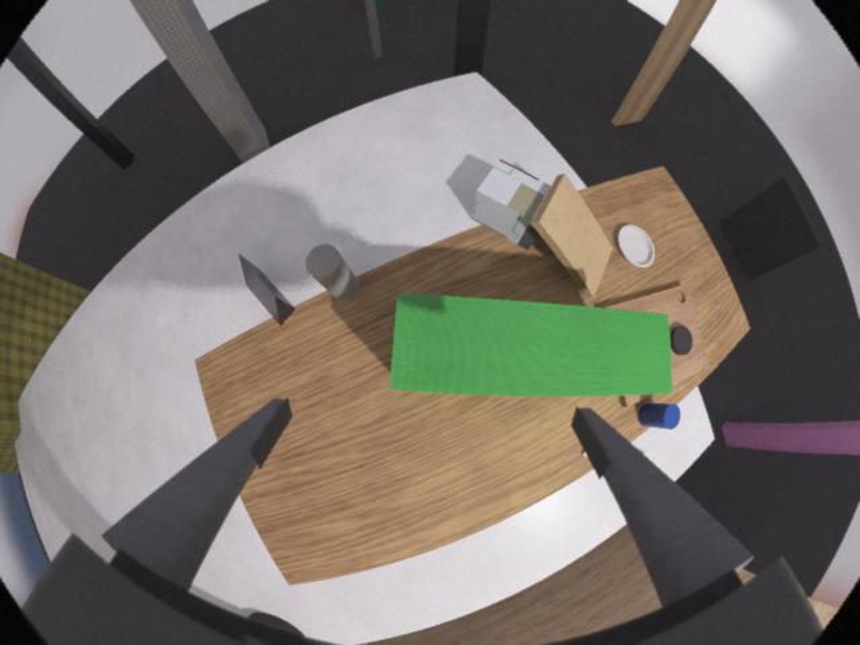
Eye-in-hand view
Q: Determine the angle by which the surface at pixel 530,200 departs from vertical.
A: around 90°
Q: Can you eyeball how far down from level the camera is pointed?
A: around 78°
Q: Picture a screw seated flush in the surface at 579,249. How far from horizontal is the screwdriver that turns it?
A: around 56°
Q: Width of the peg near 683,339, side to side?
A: around 3.2 cm
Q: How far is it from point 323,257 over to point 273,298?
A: around 6.6 cm
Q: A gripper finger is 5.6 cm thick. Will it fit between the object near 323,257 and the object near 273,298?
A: no
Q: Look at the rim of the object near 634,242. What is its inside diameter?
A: around 4.6 cm
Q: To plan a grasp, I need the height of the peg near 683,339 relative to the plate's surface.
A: around 0.8 cm
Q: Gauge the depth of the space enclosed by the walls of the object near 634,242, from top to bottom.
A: around 0.6 cm
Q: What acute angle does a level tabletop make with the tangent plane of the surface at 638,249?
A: around 1°
